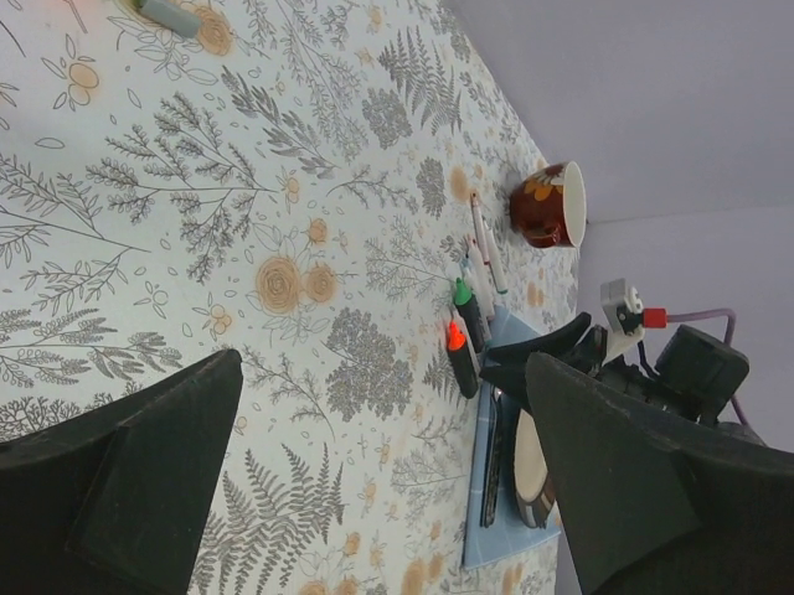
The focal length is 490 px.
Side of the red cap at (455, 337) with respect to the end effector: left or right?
Right.
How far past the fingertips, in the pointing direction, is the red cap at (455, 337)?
216 millimeters.
